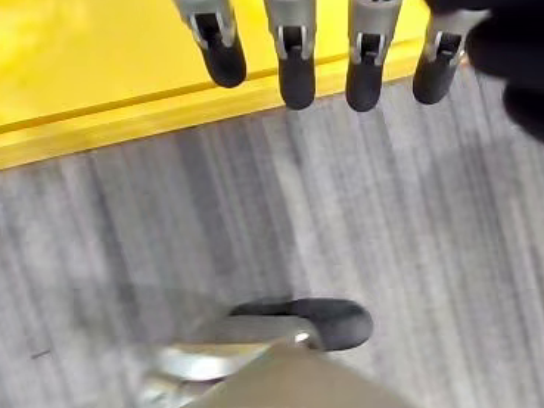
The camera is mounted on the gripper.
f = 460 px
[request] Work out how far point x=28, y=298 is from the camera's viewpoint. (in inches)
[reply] About 21.9 in.
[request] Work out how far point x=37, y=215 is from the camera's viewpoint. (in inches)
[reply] About 22.3 in.
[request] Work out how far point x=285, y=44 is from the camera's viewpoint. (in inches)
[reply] About 6.6 in.
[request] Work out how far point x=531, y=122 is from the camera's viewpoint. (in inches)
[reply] About 2.7 in.
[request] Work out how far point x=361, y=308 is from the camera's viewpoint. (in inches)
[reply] About 22.2 in.
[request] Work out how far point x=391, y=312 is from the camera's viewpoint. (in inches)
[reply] About 22.2 in.
